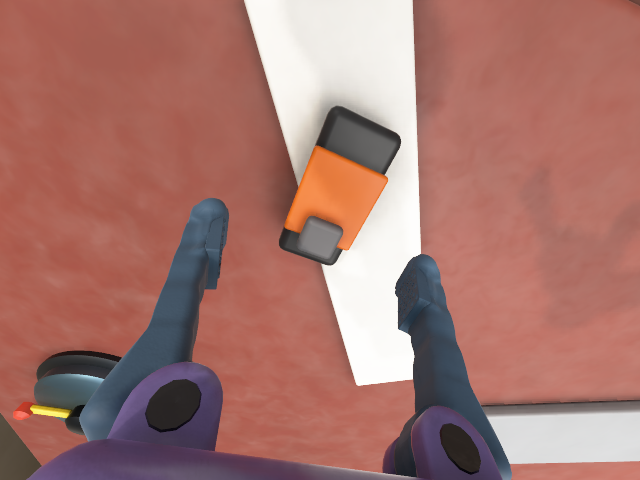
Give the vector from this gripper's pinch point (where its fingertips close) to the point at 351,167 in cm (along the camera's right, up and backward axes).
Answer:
(2.3, 5.8, -3.7)

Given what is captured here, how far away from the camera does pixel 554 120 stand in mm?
204

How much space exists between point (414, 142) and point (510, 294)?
9.71 inches

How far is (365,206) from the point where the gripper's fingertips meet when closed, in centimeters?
7.1

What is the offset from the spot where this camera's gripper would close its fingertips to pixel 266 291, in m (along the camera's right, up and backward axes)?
(-0.069, -0.062, -0.170)

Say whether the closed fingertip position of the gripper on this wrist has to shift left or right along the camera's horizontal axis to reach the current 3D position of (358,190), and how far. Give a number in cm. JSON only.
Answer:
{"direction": "right", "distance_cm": 3.0}

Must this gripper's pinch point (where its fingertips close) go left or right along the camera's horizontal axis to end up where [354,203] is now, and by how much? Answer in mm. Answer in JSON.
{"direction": "right", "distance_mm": 28}

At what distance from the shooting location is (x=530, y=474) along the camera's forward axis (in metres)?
0.607

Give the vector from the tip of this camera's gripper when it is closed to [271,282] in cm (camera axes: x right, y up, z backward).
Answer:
(-6.1, -4.9, -16.3)

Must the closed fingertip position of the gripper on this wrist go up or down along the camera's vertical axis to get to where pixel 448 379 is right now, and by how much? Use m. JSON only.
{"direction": "down", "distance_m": 0.039}

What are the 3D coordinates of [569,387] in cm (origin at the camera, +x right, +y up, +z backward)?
(42.9, -25.3, -40.7)

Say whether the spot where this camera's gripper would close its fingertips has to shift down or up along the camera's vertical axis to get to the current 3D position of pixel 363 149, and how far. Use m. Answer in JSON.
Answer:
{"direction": "up", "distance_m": 0.071}

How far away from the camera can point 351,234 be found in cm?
20.1

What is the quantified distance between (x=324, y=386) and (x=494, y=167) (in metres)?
0.409

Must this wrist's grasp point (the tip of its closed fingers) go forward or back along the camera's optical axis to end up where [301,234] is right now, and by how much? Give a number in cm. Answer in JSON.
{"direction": "forward", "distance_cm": 5.5}

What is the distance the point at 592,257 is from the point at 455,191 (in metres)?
0.196

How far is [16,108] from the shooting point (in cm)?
20.5

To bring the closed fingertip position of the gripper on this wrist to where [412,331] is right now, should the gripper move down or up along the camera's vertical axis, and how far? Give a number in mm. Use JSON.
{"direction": "down", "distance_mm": 37}

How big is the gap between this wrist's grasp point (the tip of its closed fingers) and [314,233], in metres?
0.053

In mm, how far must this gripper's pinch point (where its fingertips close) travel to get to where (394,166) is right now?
121
